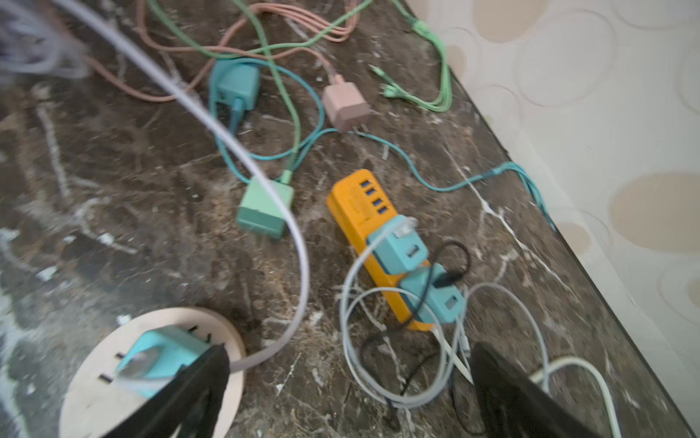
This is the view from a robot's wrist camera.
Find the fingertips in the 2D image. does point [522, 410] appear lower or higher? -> lower
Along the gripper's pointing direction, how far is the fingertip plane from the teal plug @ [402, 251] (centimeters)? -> 9.9 cm
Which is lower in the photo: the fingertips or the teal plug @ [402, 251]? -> the fingertips
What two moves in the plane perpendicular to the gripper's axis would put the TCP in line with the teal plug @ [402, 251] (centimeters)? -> 4.4 cm to the right; 2.3 cm down
